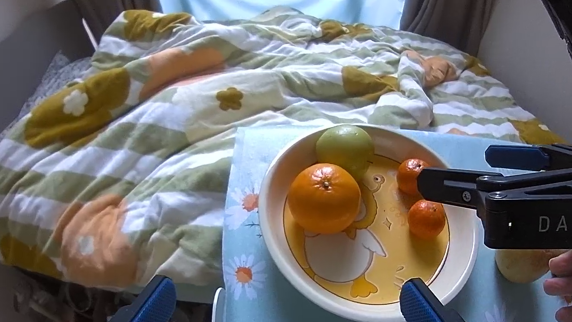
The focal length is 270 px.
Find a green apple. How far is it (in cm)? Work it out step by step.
Pixel: (347, 146)
Endpoints: (320, 136), (370, 159)
Apparent span = √((370 - 320)² + (159 - 136)²) = 55 px
Actual span ≈ 5.1 cm
Depth = focal length · actual span / apparent span = 270 · 5.1 / 55 = 25.0 cm
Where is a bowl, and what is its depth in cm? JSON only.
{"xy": [352, 272], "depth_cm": 21.0}
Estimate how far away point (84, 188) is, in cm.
47.1
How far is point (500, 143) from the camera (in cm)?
32.9
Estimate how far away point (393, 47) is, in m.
0.827
